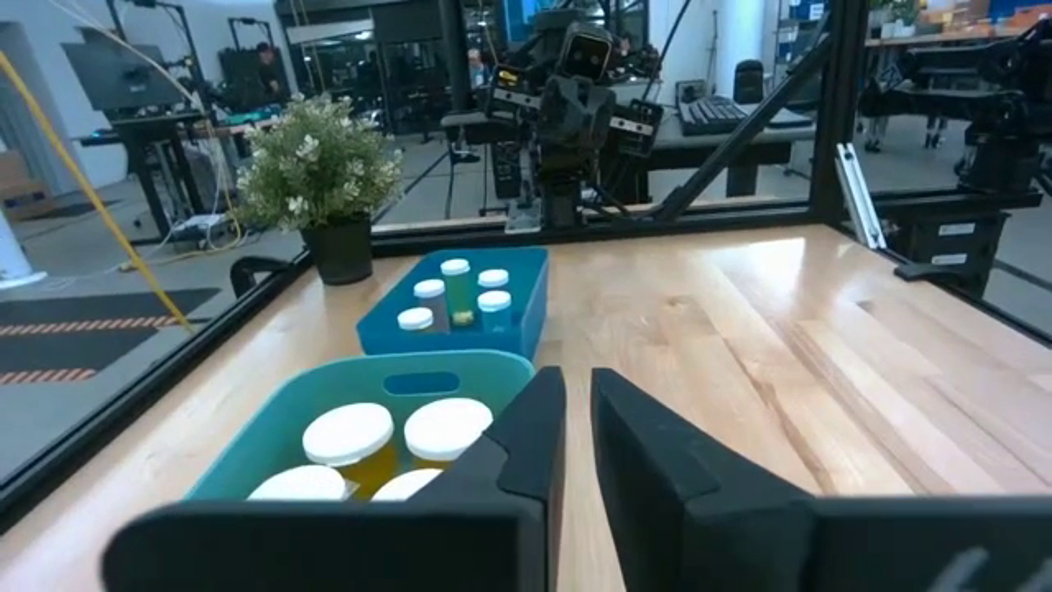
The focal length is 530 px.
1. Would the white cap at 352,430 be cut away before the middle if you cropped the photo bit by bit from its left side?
yes
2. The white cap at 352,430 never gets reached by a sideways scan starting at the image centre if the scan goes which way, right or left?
right
